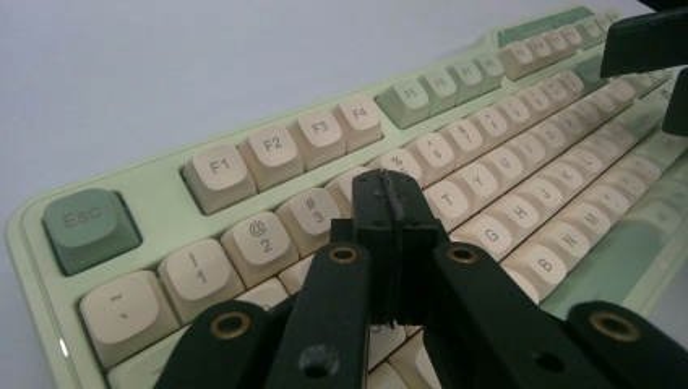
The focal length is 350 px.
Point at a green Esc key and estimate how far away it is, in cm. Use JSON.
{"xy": [90, 224], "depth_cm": 9.0}
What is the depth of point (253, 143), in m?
0.115
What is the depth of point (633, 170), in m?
0.166
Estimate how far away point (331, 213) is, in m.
0.112
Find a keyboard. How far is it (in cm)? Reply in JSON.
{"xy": [536, 151], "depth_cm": 15.6}
